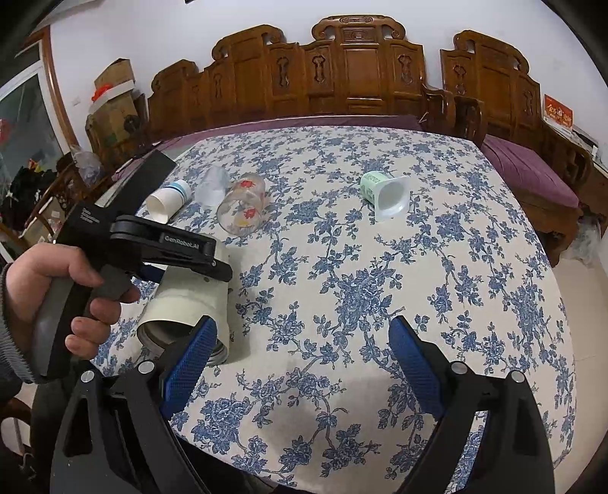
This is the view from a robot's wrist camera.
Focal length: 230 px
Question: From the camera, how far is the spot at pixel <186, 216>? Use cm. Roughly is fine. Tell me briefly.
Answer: Along the camera's viewing axis, the spot at pixel <186, 216> is 42 centimeters out.

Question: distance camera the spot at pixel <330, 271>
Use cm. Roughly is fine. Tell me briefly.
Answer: Looking through the camera, the spot at pixel <330, 271> is about 28 centimeters away.

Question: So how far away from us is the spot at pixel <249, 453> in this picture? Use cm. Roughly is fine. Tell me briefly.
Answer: The distance between the lens and the spot at pixel <249, 453> is 15 centimeters.

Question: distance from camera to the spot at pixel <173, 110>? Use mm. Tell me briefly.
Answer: The spot at pixel <173, 110> appears at a camera distance of 1404 millimeters.

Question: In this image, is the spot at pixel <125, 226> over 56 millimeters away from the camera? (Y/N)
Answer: Y

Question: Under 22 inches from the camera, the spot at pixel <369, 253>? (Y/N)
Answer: Y

